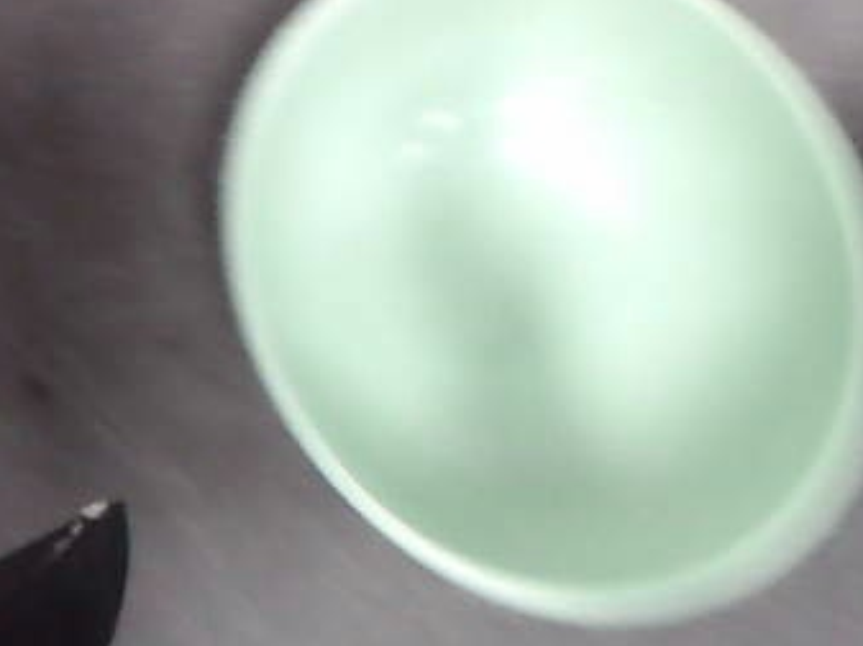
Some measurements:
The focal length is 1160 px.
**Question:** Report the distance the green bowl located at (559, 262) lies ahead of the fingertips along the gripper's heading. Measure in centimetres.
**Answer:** 16.3 centimetres

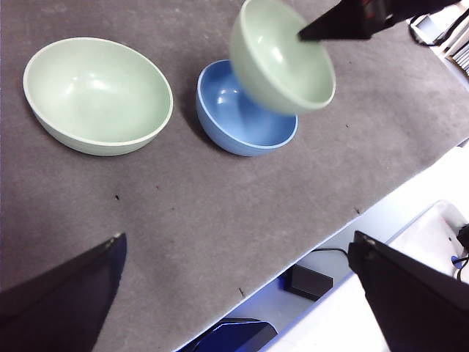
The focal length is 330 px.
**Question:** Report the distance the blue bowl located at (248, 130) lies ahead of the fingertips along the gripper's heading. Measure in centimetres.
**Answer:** 34.3 centimetres

